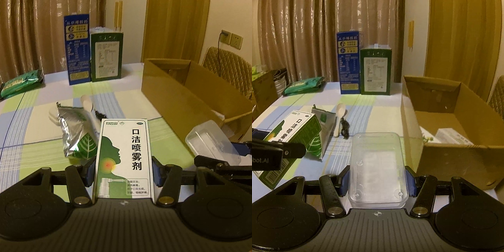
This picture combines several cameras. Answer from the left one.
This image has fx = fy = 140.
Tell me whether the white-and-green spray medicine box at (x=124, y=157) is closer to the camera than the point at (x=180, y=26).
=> Yep.
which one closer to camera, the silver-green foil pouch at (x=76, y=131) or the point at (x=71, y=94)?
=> The silver-green foil pouch at (x=76, y=131).
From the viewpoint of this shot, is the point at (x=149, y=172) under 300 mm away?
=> Yep.
